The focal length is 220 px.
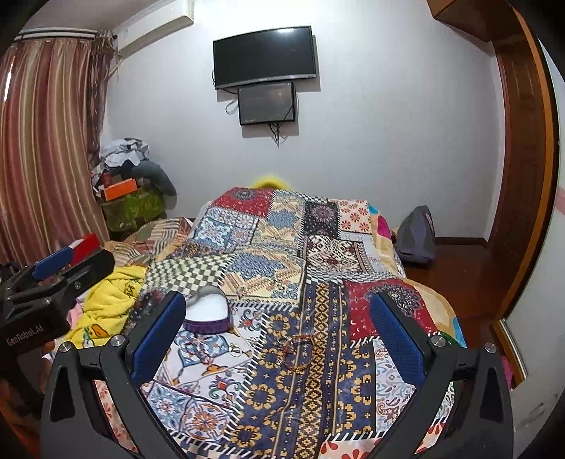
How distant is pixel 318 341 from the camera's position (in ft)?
1.09

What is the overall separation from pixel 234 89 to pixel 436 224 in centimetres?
197.8

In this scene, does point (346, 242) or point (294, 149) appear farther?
point (294, 149)

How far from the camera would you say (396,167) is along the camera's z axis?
1388 millimetres

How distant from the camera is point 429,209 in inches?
57.68

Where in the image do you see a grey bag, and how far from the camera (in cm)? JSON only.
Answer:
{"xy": [416, 236], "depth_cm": 131.1}

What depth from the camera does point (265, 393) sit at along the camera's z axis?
247 mm

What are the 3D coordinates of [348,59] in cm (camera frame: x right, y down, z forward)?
(51.2, -122.1, 109.9)

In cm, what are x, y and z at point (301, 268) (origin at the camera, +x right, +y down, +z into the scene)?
(6.7, 8.9, 54.6)

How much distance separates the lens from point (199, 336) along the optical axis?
33.8cm

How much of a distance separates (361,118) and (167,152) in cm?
159.0

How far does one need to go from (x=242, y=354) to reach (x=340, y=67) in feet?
5.47

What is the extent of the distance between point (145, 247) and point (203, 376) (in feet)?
3.27

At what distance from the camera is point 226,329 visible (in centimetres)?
35.5

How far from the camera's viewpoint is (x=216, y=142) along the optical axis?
1559 millimetres

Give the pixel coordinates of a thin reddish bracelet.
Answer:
(290,349)

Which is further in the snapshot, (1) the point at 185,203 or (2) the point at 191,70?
(1) the point at 185,203

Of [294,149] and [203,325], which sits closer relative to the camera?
[203,325]

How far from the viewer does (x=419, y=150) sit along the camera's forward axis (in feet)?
4.22
